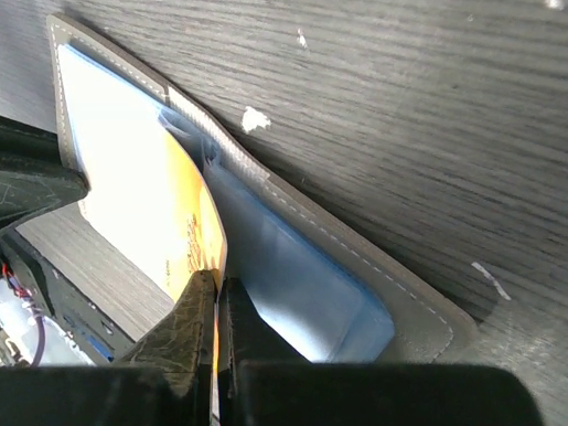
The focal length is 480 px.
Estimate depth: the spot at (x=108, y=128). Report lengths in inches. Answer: 6 inches
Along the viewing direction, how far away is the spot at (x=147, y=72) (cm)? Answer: 14 centimetres
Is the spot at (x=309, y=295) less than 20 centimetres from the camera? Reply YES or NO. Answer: YES
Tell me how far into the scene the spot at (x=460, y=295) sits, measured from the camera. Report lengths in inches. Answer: 4 inches
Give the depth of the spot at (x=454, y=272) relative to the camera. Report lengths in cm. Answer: 10 centimetres
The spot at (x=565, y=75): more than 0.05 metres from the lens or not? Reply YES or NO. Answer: YES
